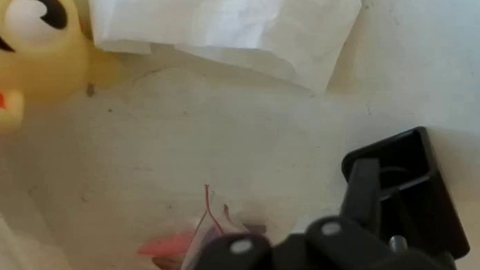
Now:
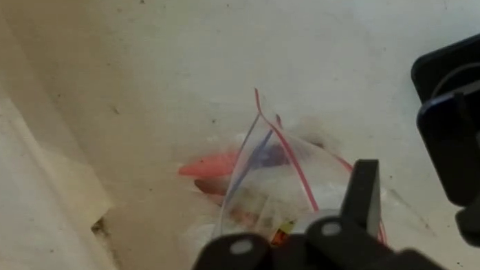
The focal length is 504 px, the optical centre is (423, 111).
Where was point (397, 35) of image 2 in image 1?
[329, 135]
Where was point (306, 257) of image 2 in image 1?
on the gripper
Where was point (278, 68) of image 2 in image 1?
[227, 163]
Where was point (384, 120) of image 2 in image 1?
[319, 204]
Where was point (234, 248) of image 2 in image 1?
on the gripper
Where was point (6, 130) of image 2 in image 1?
out of view
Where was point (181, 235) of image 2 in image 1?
out of view
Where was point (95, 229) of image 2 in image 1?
out of view
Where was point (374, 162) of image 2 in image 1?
on the gripper
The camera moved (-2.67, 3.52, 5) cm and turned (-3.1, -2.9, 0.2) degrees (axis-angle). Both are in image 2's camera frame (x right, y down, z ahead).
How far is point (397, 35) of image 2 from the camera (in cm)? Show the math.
In image 1: (329, 135)
Lens distortion: small
With the camera's turn undone = (329, 135) rotated by (3.1, 2.9, -0.2) degrees = (355, 108)
Disparity in y = 108 − 35 = 73 px
Pixels from centre = 108 − 111 = -3 px
Depth = (focal length × move down − pixels from centre × move ahead) / disparity = (504 × 3.52 − (-3) × 5) / 73 = (1774.08 − (-15)) / 73 = 1789.08 / 73 = 24.5 cm
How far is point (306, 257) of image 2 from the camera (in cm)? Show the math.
In image 1: it moves with the camera, so can't triangulate
Estimated depth ≈ 11.2 cm
